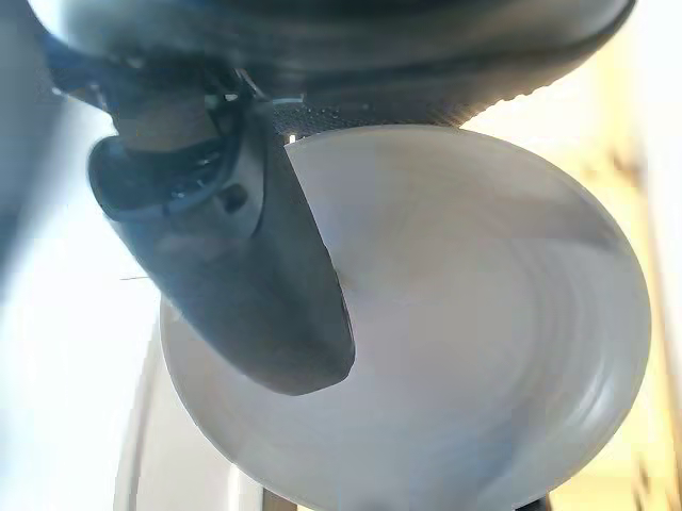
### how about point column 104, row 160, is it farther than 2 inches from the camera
no

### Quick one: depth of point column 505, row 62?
The depth of point column 505, row 62 is 0.056 metres.

